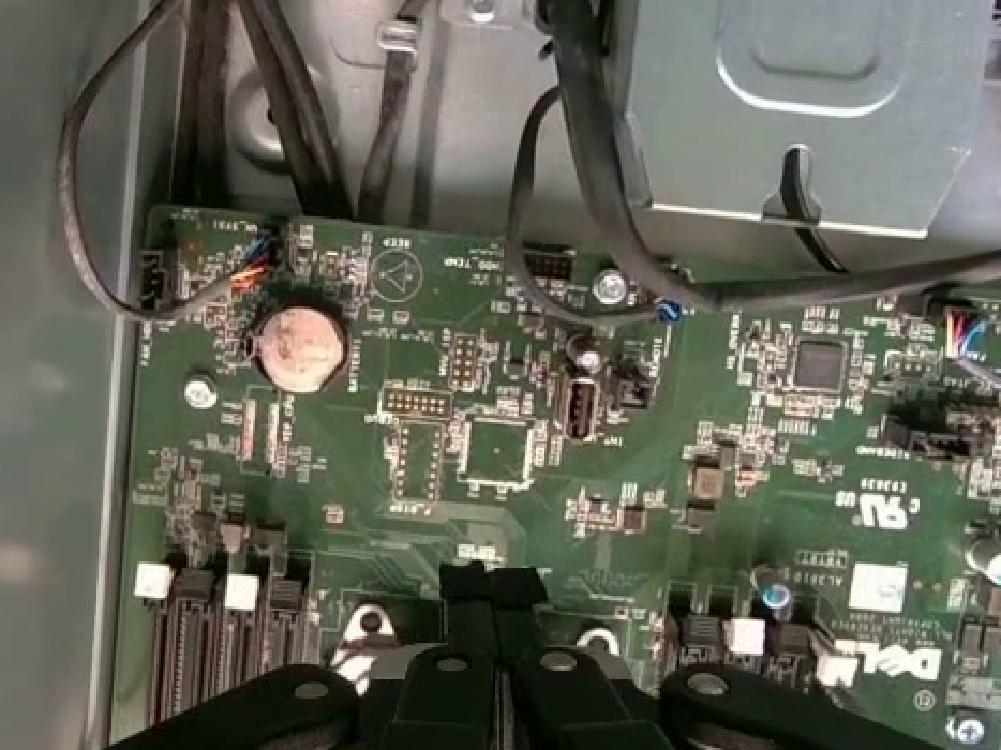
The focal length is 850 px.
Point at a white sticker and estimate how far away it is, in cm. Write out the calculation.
Pixel: (879, 586)
Edge pixels: (852, 585), (903, 591)
Size in pixels = sqrt((903 - 852)**2 + (591 - 585)**2) = 51 px
Real size ~ 1.3 cm
Depth = focal length * real size / size in pixels = 850 * 1.3 / 51 = 21.7 cm
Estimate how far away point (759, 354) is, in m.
0.20
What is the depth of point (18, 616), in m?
0.16
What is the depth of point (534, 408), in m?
0.20
